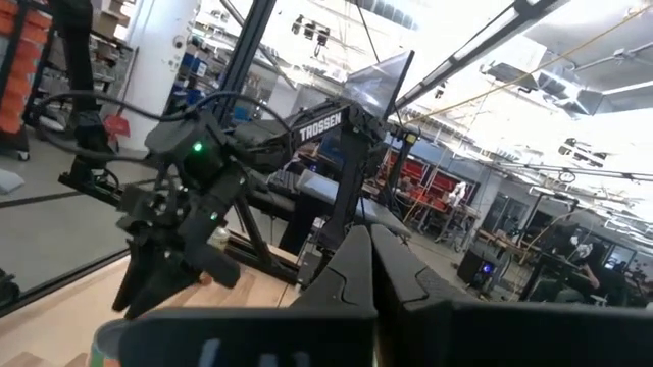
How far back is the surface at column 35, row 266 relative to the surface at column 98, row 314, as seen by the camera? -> Around 4.0 ft deeper.
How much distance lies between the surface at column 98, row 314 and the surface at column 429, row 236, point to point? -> I'd say 16.9 ft.
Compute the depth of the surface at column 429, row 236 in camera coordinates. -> I'd say 17.1 ft.
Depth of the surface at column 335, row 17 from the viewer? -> About 15.6 ft from the camera.
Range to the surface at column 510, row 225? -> Somewhere near 15.8 ft.
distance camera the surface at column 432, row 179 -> The depth is 16.7 ft.
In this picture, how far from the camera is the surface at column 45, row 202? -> 7.5 ft from the camera.
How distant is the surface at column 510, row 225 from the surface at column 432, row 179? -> Roughly 4.3 ft in a straight line.
